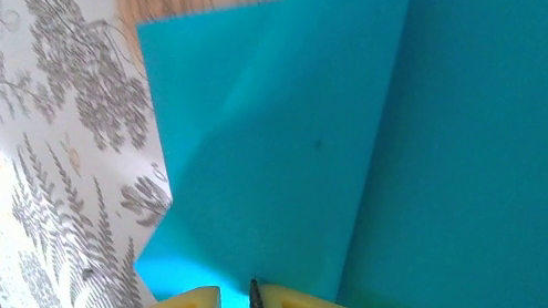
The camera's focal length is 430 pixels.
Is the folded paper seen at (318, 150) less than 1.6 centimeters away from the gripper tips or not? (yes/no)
no
